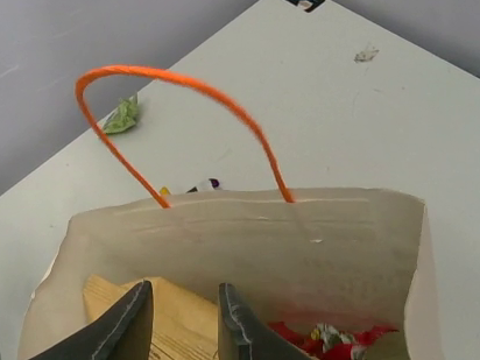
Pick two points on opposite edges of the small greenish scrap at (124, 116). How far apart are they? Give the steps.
Physical span ≈ 6.7 cm
Edge pixels: (112, 133), (137, 100)
Apparent span = sqrt((137 - 112)^2 + (133 - 100)^2) = 41 px
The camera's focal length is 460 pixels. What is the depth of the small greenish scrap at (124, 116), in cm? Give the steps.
Depth = focal length * physical span / apparent span = 460 * 6.7 / 41 = 75.2 cm
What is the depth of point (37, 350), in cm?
25.9
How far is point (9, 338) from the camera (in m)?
0.636
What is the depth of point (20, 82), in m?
0.752
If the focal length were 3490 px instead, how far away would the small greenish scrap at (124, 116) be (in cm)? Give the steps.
Depth = focal length * physical span / apparent span = 3490 * 6.7 / 41 = 570.3 cm
